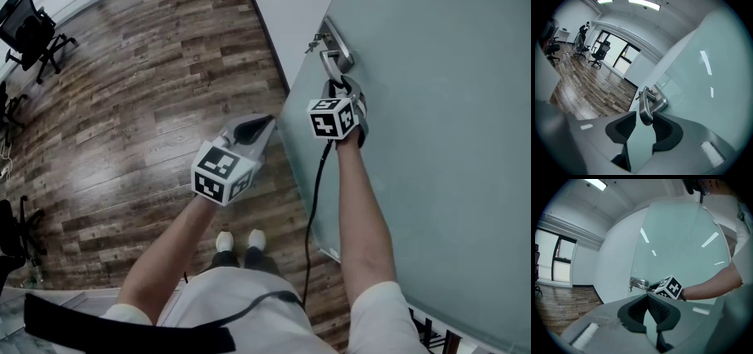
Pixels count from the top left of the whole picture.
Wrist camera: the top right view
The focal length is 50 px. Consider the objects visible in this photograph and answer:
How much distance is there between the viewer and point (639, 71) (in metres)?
2.355

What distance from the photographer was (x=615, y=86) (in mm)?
1656

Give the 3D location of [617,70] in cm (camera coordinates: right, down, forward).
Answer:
(-139.4, -80.7, 247.5)

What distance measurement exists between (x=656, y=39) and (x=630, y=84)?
94.82 inches

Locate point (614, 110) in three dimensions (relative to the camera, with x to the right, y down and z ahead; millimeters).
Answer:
(-661, 536, 998)

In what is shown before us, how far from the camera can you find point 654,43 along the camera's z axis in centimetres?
183.9

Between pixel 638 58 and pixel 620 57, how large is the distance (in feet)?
3.115

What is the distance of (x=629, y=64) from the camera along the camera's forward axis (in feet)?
7.851

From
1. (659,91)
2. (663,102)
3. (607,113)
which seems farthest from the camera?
(607,113)

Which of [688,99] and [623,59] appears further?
[623,59]

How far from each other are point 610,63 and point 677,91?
3.201 metres

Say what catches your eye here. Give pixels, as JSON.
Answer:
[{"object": "door handle", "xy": [645, 109]}]

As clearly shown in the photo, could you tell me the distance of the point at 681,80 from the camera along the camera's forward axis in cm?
15.7

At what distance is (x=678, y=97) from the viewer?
0.133 metres

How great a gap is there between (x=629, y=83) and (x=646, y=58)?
1.442m

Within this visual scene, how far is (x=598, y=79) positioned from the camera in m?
1.255

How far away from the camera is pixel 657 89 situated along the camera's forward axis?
20.8cm

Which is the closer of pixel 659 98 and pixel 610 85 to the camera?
pixel 659 98
